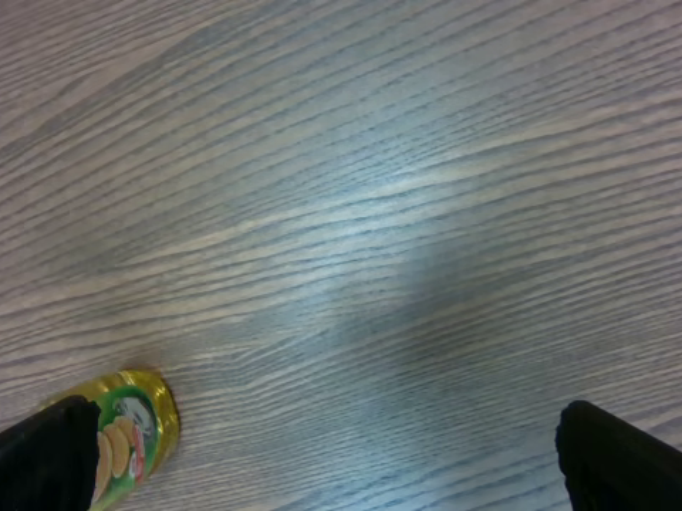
Q1. What left-right shift would put the TCP in line with the shiny-lidded jar in inches?
A1. Left by 4.2 in

Q2. Along the line the hand is pointing, how far ahead of the fingertips does the shiny-lidded jar lie in inches?
A2. 4.4 in

Q3. For pointing straight at the shiny-lidded jar, is the needed shift up or down in the camera frame?
A3. Down

